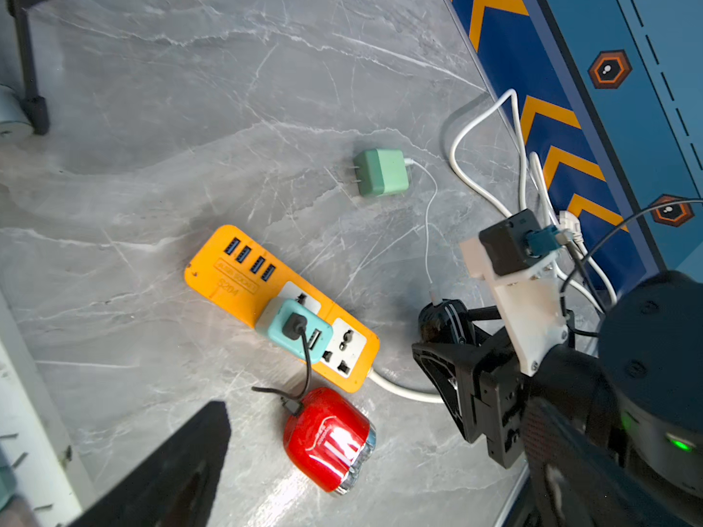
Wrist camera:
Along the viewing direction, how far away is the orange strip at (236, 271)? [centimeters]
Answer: 23.5 centimeters
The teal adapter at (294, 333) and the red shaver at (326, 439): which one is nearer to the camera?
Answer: the teal adapter
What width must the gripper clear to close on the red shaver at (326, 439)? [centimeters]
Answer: 6.4 centimeters
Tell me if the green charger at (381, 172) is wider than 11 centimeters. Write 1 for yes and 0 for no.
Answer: 0
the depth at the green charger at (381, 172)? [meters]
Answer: 0.317 meters
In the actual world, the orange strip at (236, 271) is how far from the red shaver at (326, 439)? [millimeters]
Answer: 137 millimeters
